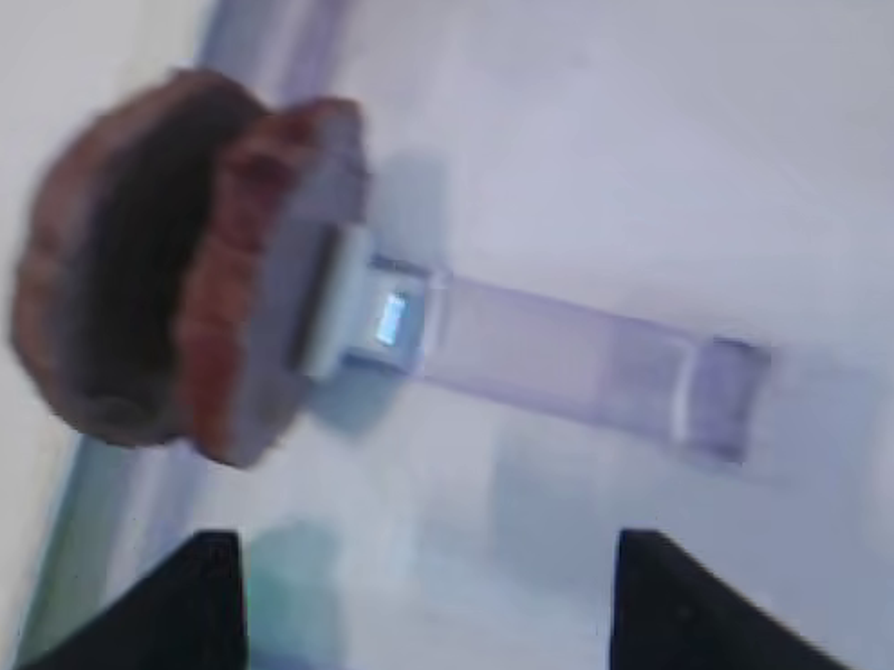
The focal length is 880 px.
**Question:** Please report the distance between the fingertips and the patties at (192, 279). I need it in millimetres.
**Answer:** 82mm in a straight line.

